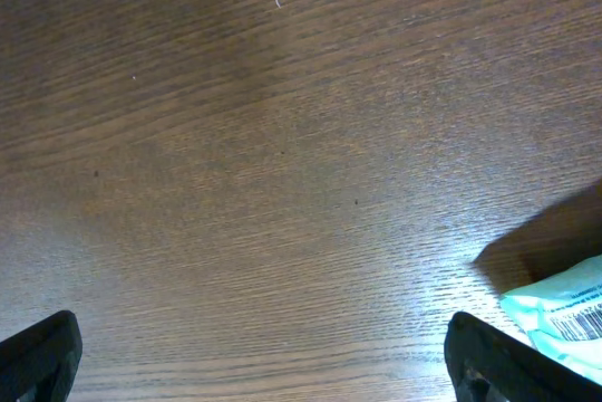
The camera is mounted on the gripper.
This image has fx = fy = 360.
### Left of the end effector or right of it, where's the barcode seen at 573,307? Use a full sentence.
With respect to the fingers, the barcode seen at 573,307 is located on the right.

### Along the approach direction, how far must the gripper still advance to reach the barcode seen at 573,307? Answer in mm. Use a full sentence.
The remaining forward travel before the fingers are even with the barcode seen at 573,307 is 51mm.

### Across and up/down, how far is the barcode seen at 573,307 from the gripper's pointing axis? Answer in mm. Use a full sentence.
The in-plane displacement from the gripper axis to the barcode seen at 573,307 amounts to 136mm to the right and 36mm down.

